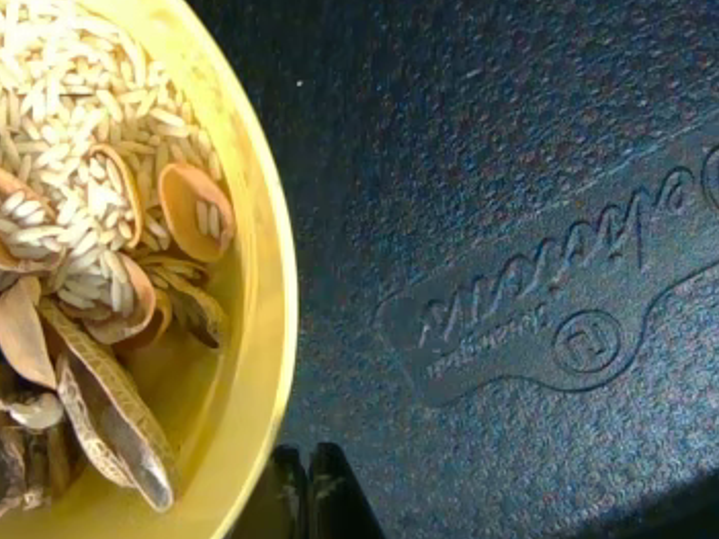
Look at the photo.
Along the gripper's pointing direction, the shallow black tray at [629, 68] lies ahead of the fingertips by 0.054 m.
Horizontally, the shallow black tray is offset from the gripper to the right.
For the jaws to point directly at the shallow black tray, the camera frame direction is up.
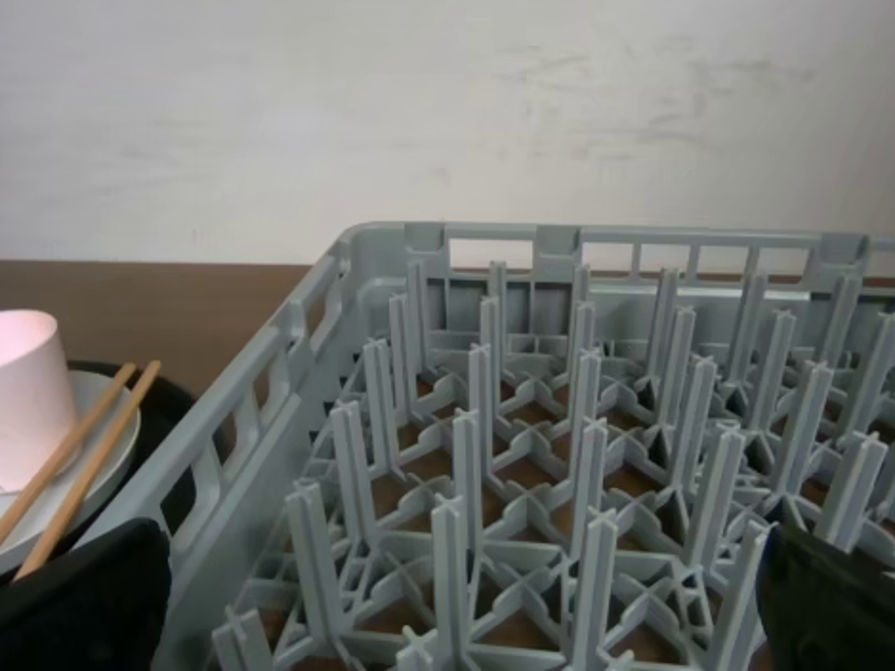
Along the gripper's pointing direction, the wooden chopstick at [60, 454] lies ahead of the fingertips by 0.202 m.
Horizontally, the wooden chopstick at [60, 454] is offset from the gripper to the left.
